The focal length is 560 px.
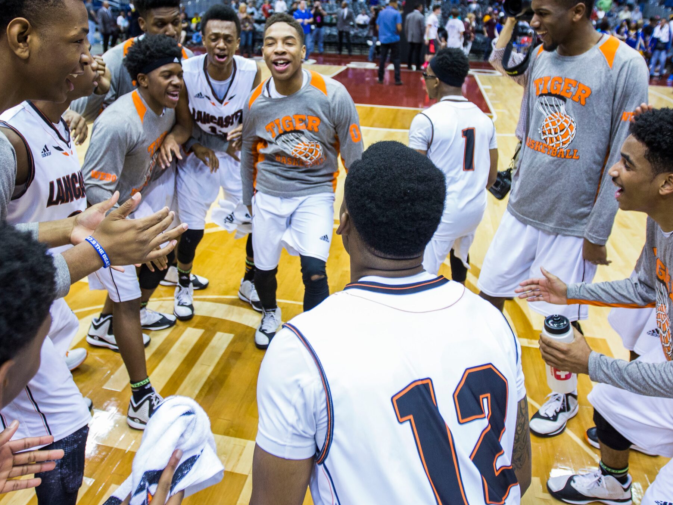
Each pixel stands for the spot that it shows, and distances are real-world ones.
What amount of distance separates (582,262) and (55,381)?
2.65 m

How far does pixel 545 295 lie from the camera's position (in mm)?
2403

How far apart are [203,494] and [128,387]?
0.97 metres

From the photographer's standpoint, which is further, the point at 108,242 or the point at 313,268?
the point at 313,268

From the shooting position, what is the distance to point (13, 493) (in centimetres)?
260

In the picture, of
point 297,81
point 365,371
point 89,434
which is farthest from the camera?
point 297,81

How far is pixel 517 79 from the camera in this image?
3.56 metres

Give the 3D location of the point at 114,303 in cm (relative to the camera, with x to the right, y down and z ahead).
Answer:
(-118, 27, 291)

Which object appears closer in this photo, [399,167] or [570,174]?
[399,167]

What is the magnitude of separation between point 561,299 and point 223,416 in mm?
1888

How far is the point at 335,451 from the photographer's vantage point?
50.8 inches

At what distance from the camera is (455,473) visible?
1.28 m

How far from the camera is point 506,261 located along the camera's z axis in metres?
3.31

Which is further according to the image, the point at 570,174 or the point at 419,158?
the point at 570,174

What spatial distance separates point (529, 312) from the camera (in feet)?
14.1

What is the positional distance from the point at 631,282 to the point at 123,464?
2520 mm

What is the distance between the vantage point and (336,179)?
385 centimetres

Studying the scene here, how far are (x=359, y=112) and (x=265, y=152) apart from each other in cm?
681

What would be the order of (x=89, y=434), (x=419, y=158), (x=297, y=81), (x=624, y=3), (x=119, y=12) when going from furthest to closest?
(x=624, y=3) → (x=119, y=12) → (x=297, y=81) → (x=89, y=434) → (x=419, y=158)

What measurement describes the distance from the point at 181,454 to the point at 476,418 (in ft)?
2.20

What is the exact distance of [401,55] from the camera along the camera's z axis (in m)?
15.1

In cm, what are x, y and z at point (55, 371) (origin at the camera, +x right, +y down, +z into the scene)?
(-101, 43, 198)

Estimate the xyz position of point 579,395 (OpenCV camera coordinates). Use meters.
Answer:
(1.47, 0.86, 3.46)
